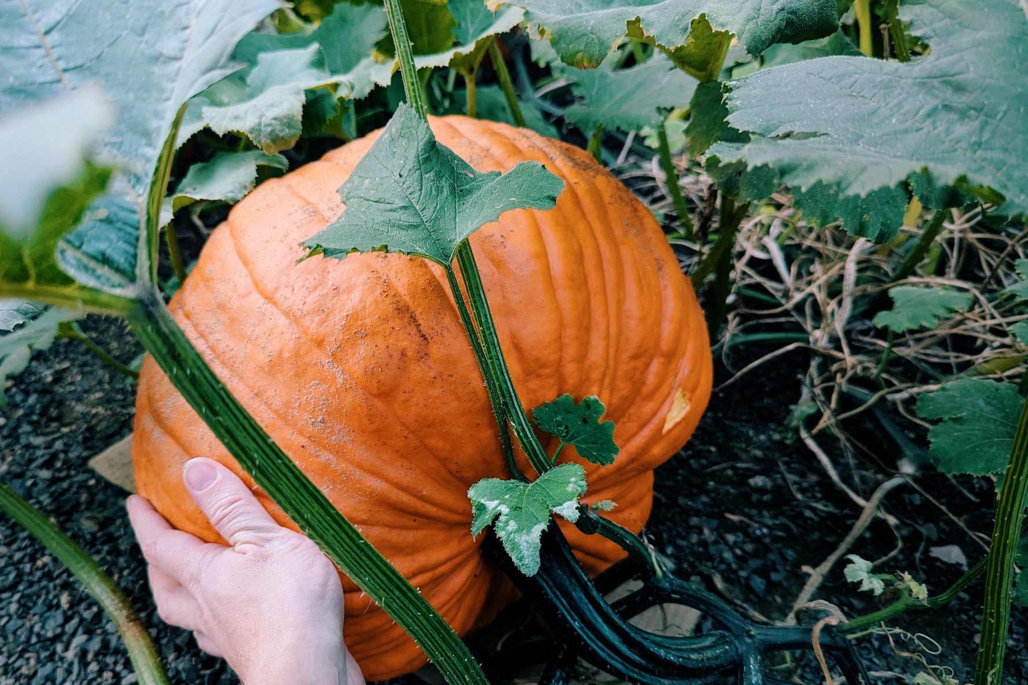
1. Judging by the image, how wide do you think the large ripe pumpkin @ (418, 368) is?
0.383 m
